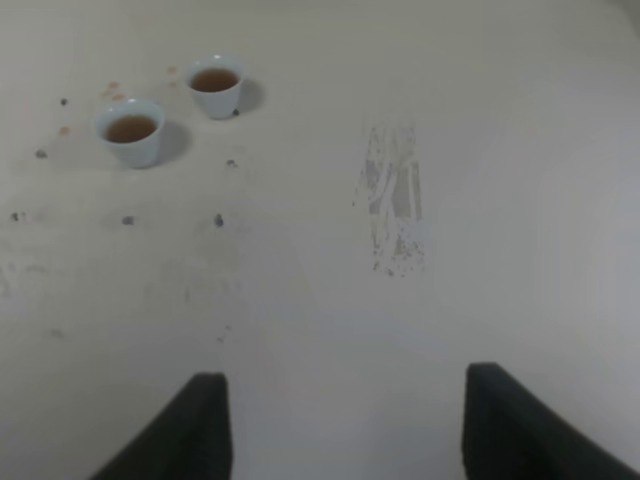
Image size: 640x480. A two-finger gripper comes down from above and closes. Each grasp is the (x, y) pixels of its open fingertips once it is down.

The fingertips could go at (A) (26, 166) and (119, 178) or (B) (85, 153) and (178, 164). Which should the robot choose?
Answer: B

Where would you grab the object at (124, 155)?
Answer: [[90, 160], [183, 136]]

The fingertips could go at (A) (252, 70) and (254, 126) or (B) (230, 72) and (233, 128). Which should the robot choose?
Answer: B

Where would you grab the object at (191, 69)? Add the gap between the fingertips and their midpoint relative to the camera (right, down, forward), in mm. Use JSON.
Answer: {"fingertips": [[176, 105], [260, 94]], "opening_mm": 75, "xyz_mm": [-89, -130, 545]}

